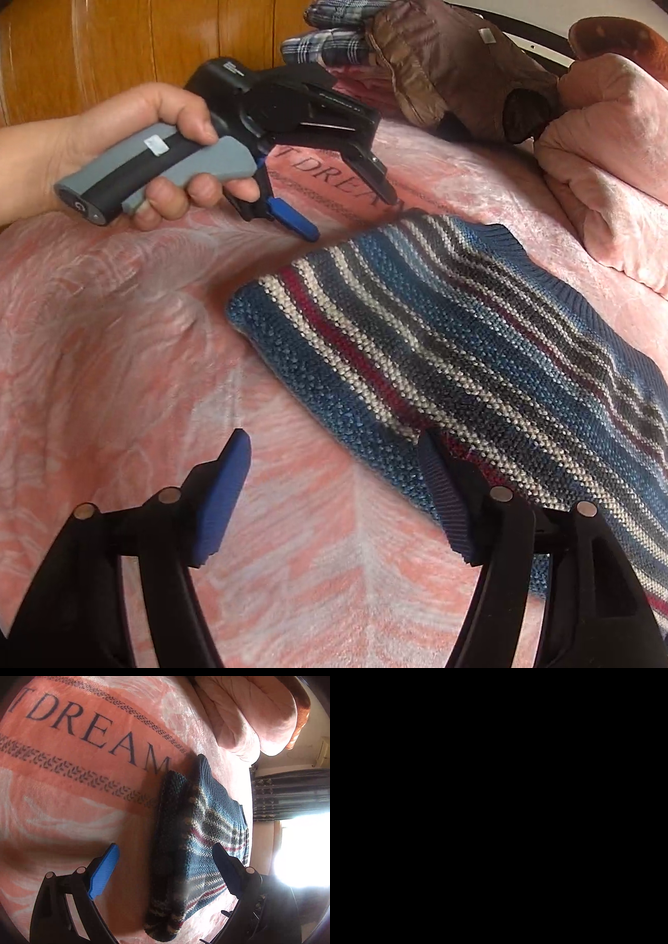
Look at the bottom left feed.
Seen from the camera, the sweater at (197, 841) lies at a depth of 16.1cm.
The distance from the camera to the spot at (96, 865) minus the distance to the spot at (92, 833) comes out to -2.4cm.
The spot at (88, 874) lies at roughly 6.7cm from the camera.
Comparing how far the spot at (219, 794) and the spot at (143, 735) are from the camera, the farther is the spot at (219, 794).
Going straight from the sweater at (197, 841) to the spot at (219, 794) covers 14.3cm.
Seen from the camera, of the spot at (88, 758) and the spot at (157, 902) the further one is the spot at (157, 902).
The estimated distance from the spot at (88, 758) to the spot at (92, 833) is 7.0cm.
